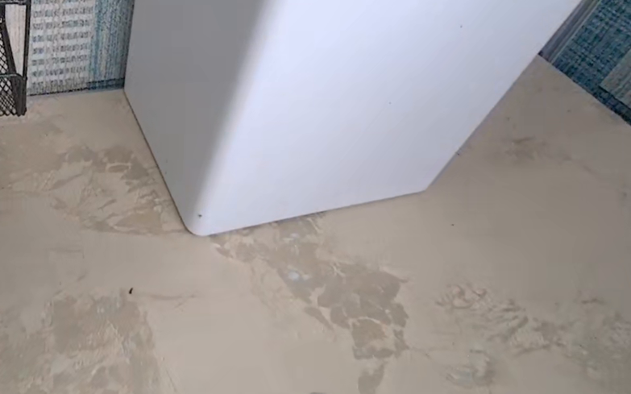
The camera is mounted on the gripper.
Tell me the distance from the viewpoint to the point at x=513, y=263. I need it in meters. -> 0.606 m
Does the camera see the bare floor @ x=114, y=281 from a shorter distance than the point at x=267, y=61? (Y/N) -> N
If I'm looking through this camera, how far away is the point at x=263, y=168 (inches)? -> 17.4 in
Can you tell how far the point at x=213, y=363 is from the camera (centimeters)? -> 41.4 cm
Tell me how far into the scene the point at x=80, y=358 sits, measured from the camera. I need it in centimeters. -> 37.0 cm
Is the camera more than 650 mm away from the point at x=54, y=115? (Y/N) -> N
